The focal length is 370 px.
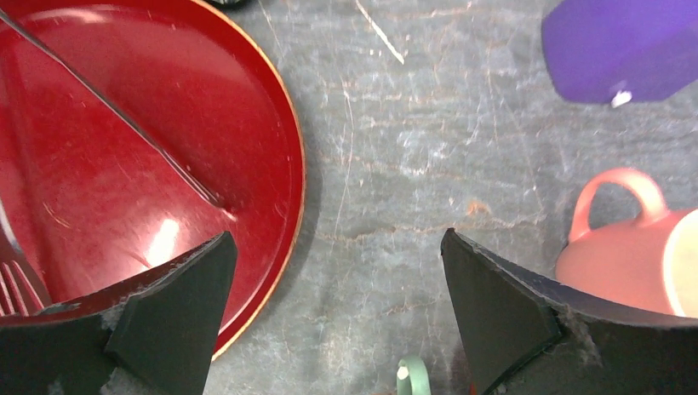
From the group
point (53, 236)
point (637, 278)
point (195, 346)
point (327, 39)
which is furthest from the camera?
point (327, 39)

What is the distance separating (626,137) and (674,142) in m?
0.046

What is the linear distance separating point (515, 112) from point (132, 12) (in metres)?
0.320

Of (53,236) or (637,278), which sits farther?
(53,236)

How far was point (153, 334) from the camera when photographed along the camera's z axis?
0.083 metres

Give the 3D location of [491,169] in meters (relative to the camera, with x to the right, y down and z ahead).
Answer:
(0.116, -0.022, 0.301)

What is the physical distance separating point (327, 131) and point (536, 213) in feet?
0.593

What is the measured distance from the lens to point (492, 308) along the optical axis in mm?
102

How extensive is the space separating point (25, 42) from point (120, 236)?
6.55 inches

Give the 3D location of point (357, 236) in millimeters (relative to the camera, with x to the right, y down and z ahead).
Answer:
(6, 29, 277)

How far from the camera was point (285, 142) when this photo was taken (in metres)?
0.279

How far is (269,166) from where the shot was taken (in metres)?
0.275

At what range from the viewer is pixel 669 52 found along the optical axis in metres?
0.259

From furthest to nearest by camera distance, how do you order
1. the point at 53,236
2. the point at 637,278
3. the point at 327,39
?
the point at 327,39
the point at 53,236
the point at 637,278

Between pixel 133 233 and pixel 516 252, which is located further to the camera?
pixel 516 252

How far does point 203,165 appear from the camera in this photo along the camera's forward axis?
269 millimetres

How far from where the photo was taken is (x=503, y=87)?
0.316 metres

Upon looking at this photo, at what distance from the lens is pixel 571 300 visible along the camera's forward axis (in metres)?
0.081

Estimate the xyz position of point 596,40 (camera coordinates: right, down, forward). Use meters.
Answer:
(0.187, -0.119, 0.280)

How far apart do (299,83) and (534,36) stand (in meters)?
0.216

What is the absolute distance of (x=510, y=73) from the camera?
32.0 cm

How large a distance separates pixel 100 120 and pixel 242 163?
0.108 meters

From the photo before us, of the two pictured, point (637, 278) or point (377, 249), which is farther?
point (377, 249)
